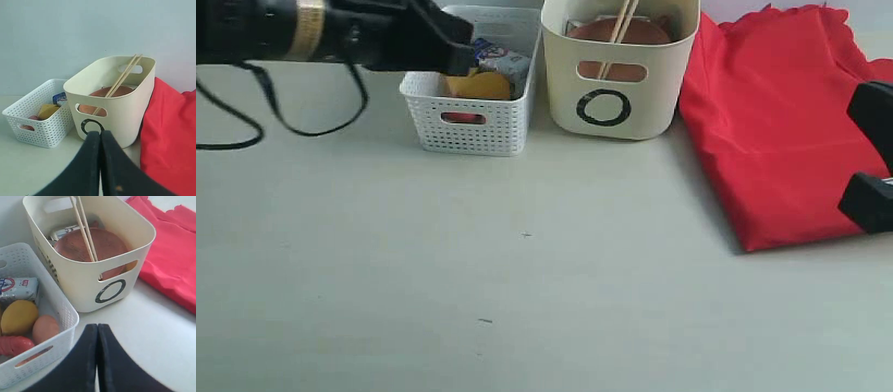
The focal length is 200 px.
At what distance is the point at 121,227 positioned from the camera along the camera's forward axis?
0.403 meters

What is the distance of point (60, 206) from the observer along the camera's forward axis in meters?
0.453

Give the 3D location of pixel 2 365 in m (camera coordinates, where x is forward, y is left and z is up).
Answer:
(0.240, 0.111, -0.083)

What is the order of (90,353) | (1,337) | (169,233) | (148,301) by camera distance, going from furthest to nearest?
(169,233), (148,301), (1,337), (90,353)

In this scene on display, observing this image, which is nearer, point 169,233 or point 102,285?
point 102,285

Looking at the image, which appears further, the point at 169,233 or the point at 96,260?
the point at 169,233

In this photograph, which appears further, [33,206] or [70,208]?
[70,208]

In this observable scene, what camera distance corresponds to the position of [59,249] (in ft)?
1.243

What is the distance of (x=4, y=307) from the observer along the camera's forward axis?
1.192 ft

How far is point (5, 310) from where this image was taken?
0.331m

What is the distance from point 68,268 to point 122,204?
0.188 m

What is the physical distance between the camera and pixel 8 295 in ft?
1.138

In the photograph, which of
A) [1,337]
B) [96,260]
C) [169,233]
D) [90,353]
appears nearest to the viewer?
[90,353]

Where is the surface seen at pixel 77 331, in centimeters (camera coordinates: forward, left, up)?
(37.1, 3.8, -6.7)

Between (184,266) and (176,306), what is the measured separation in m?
0.116

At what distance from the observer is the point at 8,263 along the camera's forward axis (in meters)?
0.383

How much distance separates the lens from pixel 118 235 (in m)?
0.416

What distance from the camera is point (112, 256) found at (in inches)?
15.03

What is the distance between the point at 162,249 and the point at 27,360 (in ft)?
1.356

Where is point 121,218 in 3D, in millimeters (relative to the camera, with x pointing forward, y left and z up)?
(399, -46, 151)

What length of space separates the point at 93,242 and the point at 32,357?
0.240 metres

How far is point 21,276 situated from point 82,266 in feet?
0.658

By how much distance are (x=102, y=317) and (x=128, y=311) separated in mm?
56
